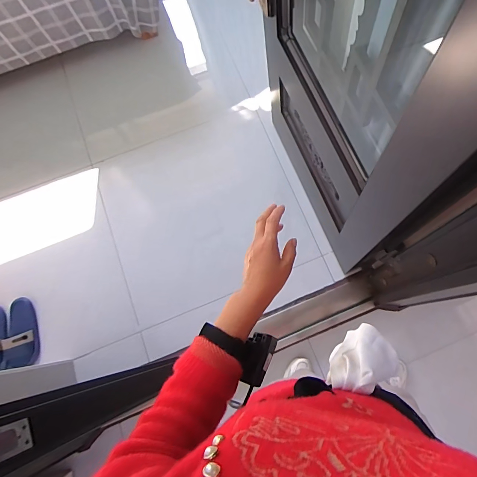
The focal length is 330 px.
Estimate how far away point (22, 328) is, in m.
1.251
